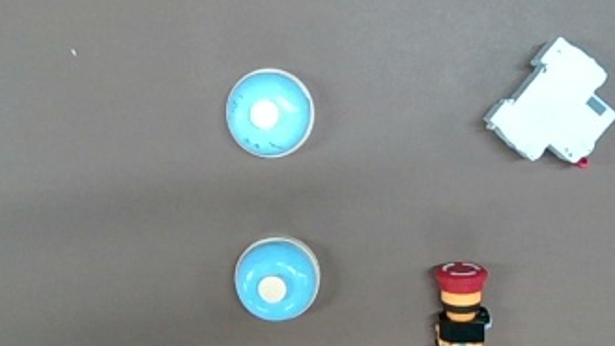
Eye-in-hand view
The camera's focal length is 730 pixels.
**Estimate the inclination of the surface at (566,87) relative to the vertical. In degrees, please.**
90

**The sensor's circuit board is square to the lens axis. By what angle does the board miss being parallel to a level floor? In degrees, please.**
8

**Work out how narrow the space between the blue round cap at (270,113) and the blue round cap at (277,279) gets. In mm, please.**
61

